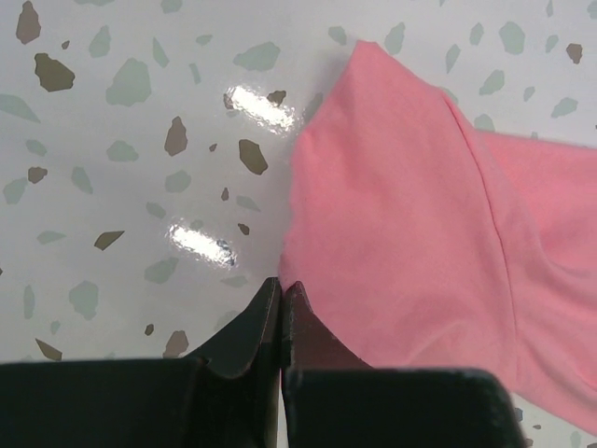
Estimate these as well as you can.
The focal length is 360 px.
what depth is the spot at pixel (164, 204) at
About 20.1 centimeters.
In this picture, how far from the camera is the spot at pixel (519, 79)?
About 19.8 centimeters.
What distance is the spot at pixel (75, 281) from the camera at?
About 20.5 centimeters.
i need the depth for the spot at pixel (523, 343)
About 20.9 centimeters.
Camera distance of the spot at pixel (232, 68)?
About 19.3 centimeters.
